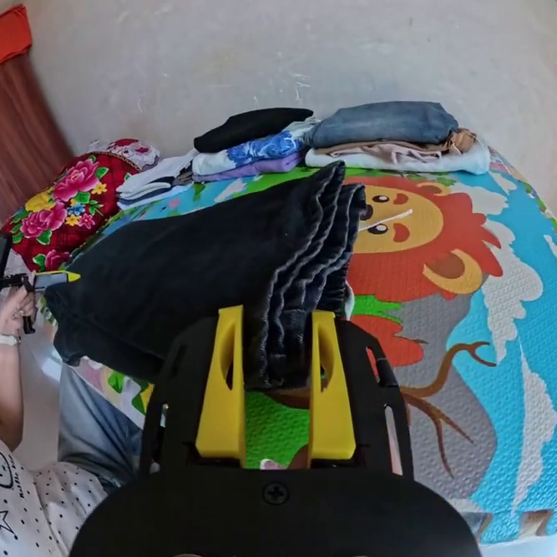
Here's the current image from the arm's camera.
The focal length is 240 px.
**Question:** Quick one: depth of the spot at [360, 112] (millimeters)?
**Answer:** 743 millimeters

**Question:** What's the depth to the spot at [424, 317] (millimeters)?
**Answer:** 273 millimeters

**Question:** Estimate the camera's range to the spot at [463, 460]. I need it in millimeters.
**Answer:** 142 millimeters

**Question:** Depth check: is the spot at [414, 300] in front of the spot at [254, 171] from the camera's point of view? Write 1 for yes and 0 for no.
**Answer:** 1

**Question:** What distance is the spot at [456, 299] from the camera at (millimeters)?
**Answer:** 276 millimeters

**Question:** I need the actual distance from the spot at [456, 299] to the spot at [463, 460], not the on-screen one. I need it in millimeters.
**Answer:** 212 millimeters

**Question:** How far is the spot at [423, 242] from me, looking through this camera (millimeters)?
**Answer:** 373 millimeters

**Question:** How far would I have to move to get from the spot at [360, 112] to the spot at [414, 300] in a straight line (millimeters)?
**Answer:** 801 millimeters

